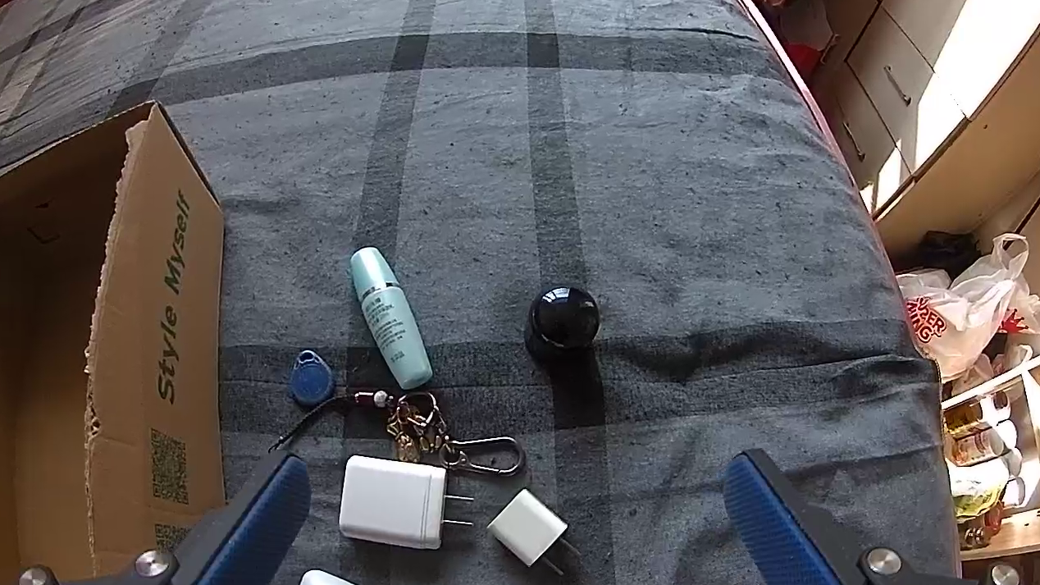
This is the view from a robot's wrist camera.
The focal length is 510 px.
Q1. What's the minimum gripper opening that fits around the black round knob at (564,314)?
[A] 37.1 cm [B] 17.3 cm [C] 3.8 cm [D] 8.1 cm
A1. [C] 3.8 cm

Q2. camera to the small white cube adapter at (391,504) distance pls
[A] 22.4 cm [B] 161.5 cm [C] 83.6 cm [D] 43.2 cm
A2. [A] 22.4 cm

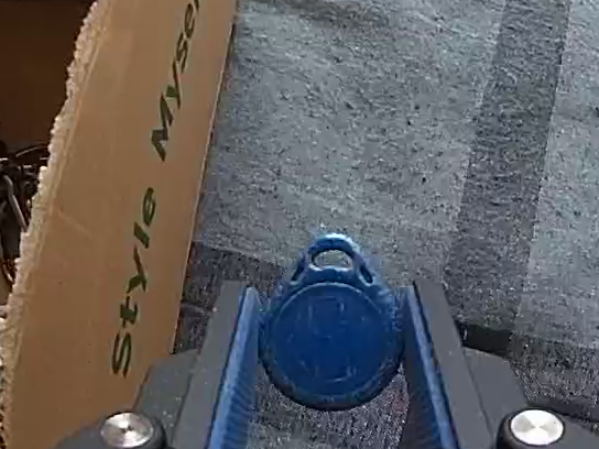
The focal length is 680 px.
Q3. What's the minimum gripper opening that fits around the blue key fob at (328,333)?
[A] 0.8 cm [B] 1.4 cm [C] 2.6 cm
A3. [C] 2.6 cm

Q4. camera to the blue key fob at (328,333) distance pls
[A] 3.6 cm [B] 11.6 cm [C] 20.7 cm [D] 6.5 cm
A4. [B] 11.6 cm

